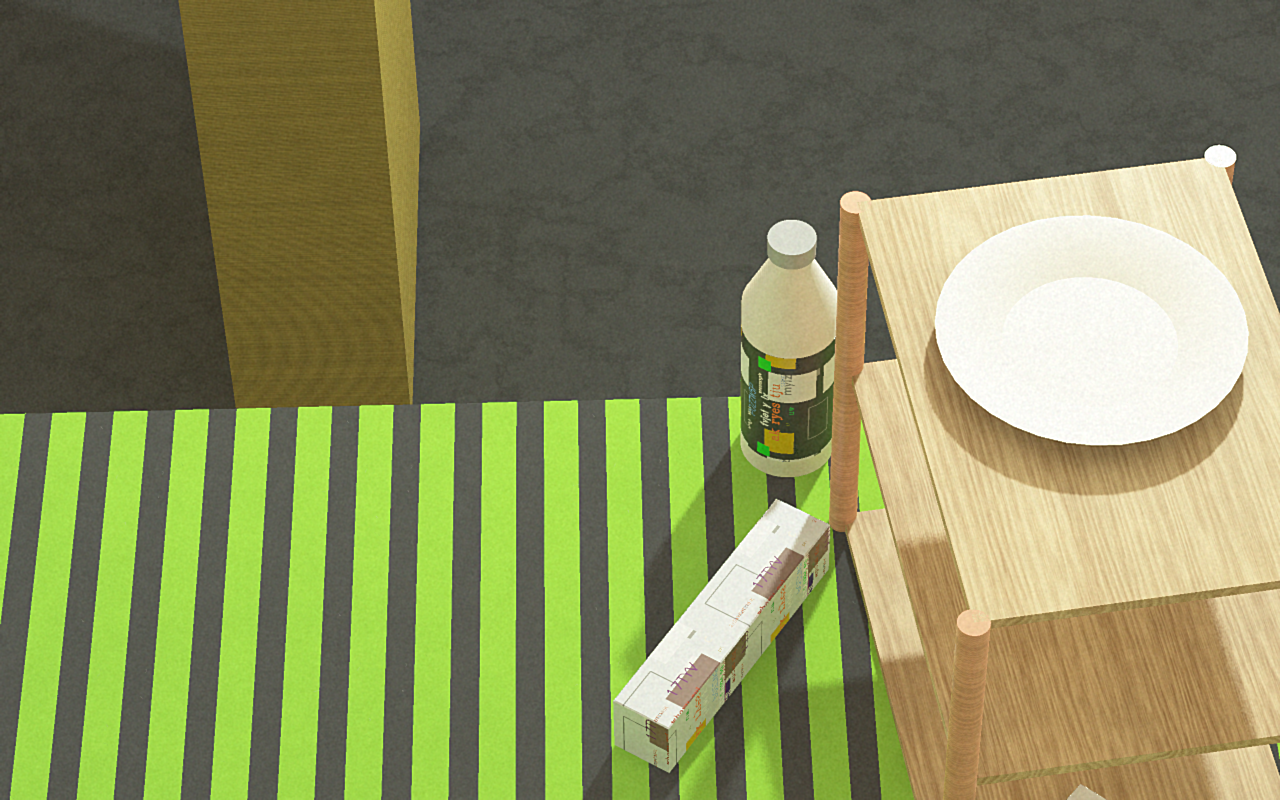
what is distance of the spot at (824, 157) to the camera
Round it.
3.8 m
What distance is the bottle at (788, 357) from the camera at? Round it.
2.4 m
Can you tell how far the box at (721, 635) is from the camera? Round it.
2.3 m
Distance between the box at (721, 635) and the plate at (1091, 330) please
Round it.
0.3 m
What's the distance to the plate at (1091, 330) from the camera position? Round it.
2.1 m
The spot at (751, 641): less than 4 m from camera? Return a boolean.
true
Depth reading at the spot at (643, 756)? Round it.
2.3 m
